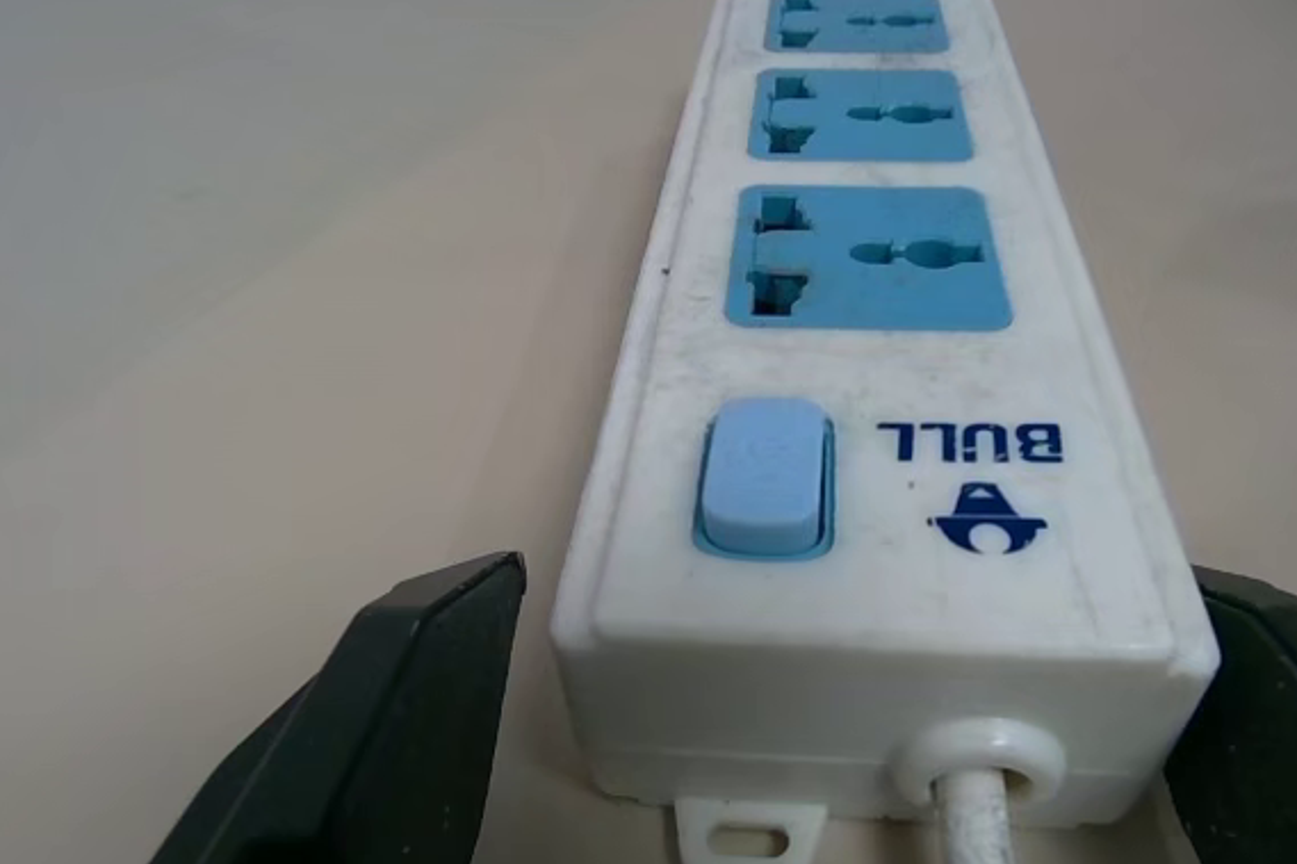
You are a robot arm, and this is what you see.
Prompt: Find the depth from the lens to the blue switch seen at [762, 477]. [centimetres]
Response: around 8.1 centimetres

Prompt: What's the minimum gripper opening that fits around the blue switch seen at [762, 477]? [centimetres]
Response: around 1.2 centimetres

